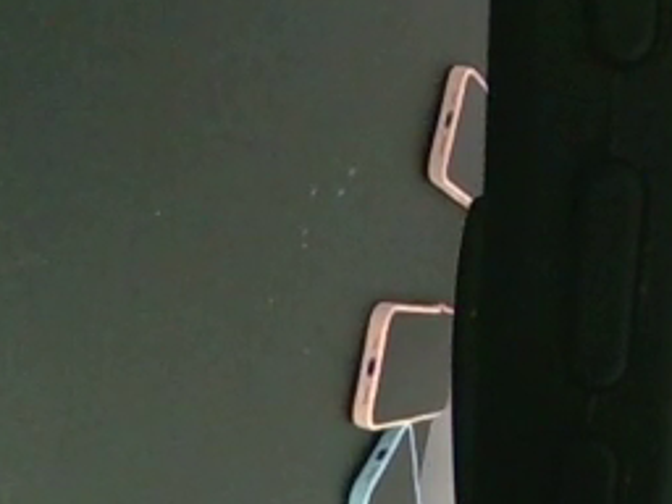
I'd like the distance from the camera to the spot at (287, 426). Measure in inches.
Roughly 21.2 inches from the viewpoint.
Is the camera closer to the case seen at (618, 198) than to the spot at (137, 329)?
yes
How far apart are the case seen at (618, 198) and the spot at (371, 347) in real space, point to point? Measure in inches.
Around 22.1 inches.
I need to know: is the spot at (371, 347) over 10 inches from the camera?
yes
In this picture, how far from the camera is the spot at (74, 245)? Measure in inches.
Estimated at 14.4 inches.
